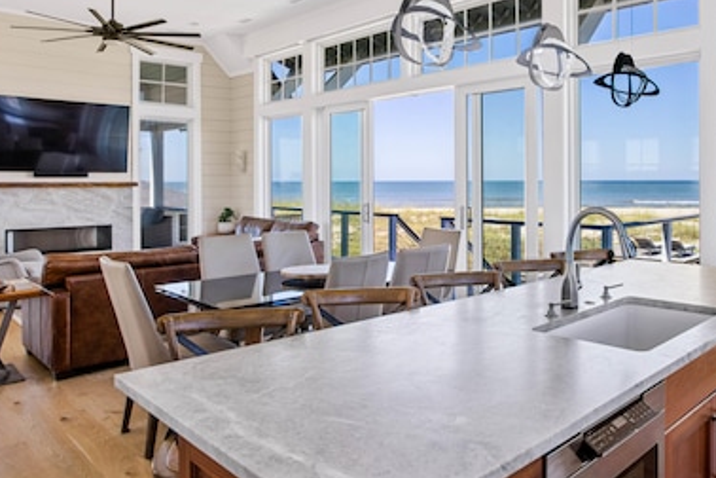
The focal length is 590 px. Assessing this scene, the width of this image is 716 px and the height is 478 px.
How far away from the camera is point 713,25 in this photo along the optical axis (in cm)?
393

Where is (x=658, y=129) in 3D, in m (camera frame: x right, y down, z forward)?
(2.46, -0.89, 4.56)

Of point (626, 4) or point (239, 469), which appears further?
point (626, 4)

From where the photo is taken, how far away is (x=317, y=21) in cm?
751

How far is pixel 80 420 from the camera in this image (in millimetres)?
3875

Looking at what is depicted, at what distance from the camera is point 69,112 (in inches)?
321

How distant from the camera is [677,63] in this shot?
4.34 metres

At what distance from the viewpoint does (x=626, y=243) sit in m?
2.09

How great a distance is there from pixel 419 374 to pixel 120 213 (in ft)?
26.1

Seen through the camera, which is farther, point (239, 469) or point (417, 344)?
point (417, 344)

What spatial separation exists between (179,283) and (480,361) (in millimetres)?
3185

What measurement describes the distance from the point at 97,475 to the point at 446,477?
265 centimetres

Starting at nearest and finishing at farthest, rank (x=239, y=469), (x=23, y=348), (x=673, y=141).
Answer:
(x=239, y=469) → (x=673, y=141) → (x=23, y=348)

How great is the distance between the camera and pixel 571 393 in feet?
4.49

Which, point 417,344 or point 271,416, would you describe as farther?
point 417,344

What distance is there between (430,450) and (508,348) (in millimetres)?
713

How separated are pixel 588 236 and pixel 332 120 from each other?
3.73m

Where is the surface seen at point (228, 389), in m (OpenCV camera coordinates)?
(-0.30, 0.36, 1.53)

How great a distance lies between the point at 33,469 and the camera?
3.26 metres

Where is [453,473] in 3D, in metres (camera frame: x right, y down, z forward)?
(0.17, 0.39, 1.04)

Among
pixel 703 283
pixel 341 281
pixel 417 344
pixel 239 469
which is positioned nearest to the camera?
pixel 239 469

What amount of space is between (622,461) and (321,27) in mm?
6949

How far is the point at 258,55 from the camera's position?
8.73 metres
